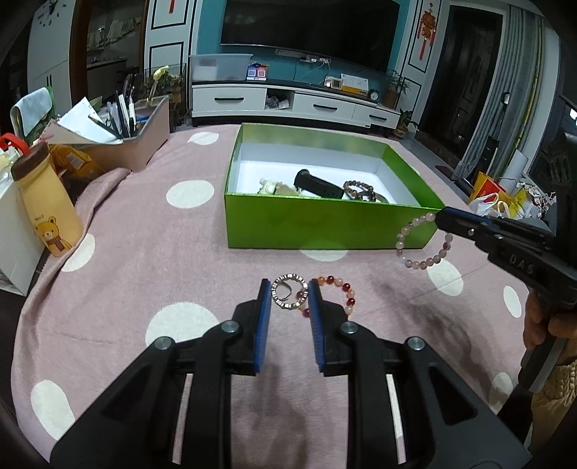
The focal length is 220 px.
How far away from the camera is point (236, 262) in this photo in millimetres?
227

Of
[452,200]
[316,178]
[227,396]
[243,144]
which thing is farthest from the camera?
[452,200]

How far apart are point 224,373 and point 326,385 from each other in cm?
13.6

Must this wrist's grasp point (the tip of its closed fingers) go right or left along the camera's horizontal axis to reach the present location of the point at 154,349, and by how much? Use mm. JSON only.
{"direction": "left", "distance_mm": 47}

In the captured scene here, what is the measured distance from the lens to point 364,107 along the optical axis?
5.923ft

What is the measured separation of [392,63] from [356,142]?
2.35 metres

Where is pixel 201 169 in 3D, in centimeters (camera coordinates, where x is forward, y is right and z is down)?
(34.3, -14.7, -9.9)

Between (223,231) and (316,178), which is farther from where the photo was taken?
(316,178)

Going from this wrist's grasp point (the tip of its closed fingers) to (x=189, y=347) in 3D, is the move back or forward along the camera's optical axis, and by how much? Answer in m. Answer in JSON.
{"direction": "back", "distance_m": 0.062}

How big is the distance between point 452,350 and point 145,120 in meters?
0.58

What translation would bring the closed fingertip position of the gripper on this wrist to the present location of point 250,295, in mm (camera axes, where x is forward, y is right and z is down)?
(71, -36, 28)

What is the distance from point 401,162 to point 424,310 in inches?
9.74

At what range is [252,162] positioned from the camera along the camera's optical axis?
0.38 m

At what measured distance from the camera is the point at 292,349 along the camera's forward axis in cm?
16.9

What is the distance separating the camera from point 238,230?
219mm

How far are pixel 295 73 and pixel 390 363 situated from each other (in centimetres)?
225.2

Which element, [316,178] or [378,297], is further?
[316,178]

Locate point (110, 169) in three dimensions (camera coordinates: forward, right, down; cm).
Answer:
(29.6, -32.6, -10.8)

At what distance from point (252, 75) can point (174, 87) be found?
2.169ft

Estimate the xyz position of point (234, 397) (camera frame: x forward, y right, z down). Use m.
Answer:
(0.131, -0.042, 0.130)

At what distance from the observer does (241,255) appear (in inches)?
9.19

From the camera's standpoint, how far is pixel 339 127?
195.0 centimetres

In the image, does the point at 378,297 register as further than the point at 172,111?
No

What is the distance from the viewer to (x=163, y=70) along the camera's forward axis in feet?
0.85

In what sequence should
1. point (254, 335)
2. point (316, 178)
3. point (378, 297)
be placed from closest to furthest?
point (254, 335), point (378, 297), point (316, 178)

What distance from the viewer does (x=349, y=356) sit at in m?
0.07

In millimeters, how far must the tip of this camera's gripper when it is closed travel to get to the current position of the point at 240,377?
93
